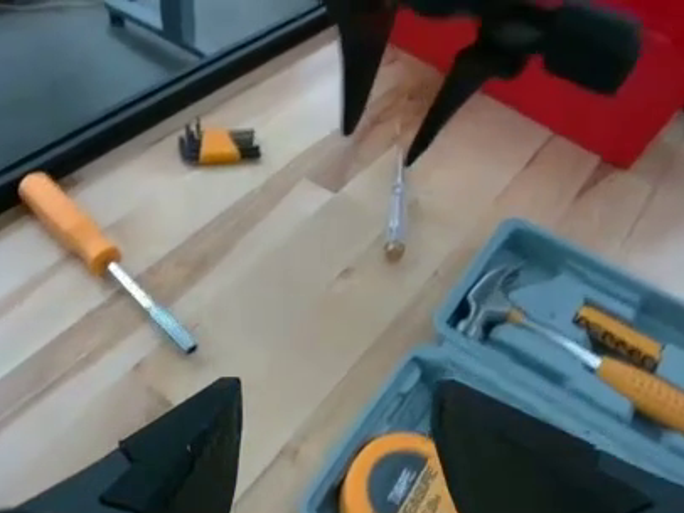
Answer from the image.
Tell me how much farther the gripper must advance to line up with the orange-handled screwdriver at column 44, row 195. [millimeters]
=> Looks like 252 millimeters.
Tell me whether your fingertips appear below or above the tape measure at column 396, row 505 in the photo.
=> In the photo, the fingertips are above the tape measure at column 396, row 505.
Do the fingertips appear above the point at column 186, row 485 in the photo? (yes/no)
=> Yes.
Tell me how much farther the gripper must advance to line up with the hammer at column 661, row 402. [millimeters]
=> Looks like 161 millimeters.
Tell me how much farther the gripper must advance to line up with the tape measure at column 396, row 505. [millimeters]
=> Looks like 100 millimeters.
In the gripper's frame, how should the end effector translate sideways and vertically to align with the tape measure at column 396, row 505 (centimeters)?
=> Move 3.3 centimeters right and 10.9 centimeters down.
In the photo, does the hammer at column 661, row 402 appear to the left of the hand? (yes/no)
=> no
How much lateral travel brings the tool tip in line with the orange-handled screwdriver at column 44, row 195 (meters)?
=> Probably 0.172 meters left.
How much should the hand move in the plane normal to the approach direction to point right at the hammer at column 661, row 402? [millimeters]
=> You'd move 185 millimeters right and 93 millimeters down.
